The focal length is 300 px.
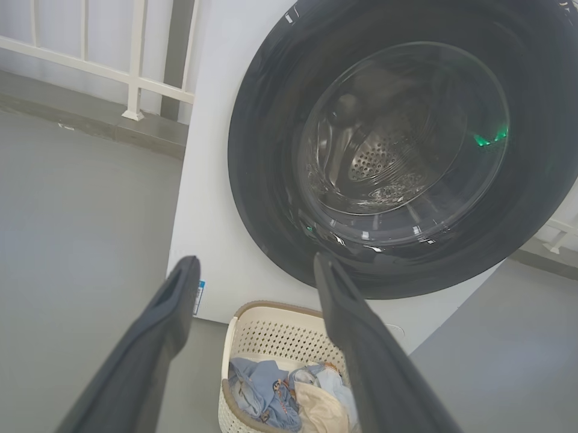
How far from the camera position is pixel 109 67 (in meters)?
0.947

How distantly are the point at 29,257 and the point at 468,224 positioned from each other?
83.5cm

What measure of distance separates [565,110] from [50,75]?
1.424 meters

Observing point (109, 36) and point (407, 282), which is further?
point (109, 36)

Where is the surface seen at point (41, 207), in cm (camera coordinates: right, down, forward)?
(-63.2, -2.3, 70.2)

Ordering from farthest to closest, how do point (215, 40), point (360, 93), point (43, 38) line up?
point (43, 38), point (360, 93), point (215, 40)

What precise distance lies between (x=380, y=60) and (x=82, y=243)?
71.7 cm

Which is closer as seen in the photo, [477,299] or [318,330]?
[318,330]

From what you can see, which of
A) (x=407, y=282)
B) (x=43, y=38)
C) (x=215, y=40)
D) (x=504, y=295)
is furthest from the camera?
(x=504, y=295)

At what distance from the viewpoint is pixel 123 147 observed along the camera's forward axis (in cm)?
103.9

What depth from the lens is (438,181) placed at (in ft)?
1.658

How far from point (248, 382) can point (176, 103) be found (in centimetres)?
94.8

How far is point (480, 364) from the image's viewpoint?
2.753 feet

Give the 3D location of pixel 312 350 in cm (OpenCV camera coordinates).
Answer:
(4.5, 27.4, 62.3)

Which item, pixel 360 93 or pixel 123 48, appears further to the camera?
pixel 123 48

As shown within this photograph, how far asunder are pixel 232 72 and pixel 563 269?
188.3cm

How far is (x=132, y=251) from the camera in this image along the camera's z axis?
70.2cm

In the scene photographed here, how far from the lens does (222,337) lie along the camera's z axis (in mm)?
613

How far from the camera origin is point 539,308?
120.8 centimetres

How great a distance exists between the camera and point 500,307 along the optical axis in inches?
43.88

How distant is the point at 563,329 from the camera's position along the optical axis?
1141mm

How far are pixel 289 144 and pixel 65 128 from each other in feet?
3.430

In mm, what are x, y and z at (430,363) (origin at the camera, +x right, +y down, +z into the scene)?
(345, 363, 769)
